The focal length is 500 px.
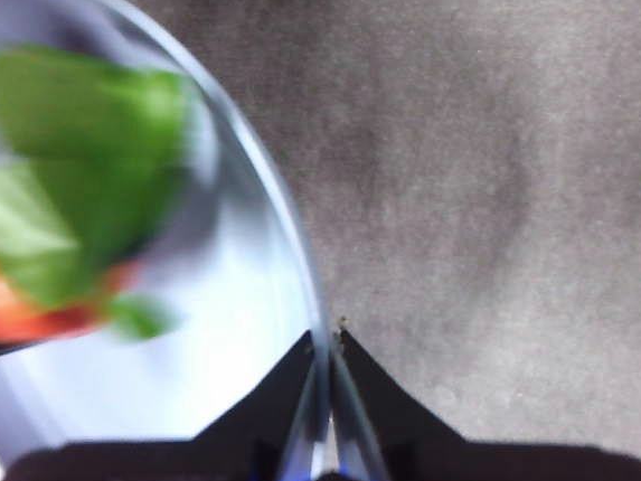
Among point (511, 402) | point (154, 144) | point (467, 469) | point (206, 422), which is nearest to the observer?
point (467, 469)

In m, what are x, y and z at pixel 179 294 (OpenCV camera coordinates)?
(-0.047, 0.018, 0.170)

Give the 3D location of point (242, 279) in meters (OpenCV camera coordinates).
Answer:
(-0.025, 0.012, 0.158)

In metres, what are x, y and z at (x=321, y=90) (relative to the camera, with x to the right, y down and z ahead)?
(0.001, -0.068, 0.227)

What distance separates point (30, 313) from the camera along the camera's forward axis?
0.15 m

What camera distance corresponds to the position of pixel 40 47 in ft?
0.53

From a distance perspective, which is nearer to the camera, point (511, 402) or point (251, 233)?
point (251, 233)

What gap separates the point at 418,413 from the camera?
0.09m

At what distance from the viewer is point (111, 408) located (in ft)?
0.64

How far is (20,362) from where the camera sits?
0.21m

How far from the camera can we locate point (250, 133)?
0.14m

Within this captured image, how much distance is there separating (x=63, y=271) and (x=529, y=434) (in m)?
0.17

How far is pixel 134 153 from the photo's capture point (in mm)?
147

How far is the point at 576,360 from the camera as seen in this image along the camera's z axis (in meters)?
0.18

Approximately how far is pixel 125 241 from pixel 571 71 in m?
0.16

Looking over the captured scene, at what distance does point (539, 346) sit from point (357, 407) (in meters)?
0.13

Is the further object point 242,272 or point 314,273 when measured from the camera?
point 242,272

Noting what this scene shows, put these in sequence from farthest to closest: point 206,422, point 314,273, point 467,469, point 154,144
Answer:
point 206,422, point 154,144, point 314,273, point 467,469

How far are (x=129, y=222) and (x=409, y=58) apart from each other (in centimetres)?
13.0

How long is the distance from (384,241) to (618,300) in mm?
89

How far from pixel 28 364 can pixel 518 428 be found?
0.20 metres

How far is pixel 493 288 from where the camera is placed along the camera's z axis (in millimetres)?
196
